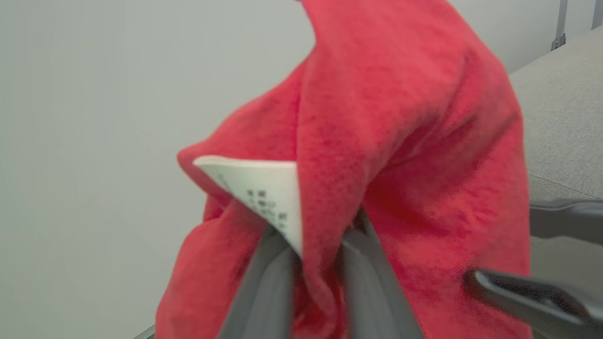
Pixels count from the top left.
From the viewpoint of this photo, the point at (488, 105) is 9.2 centimeters away.
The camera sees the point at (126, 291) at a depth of 63.9 centimeters.
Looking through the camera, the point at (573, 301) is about 7.4 centimeters away.
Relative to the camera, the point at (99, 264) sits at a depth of 59.8 centimeters.
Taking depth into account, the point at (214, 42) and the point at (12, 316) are 57.6 centimeters apart.
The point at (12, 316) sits 54.7 centimeters from the camera.
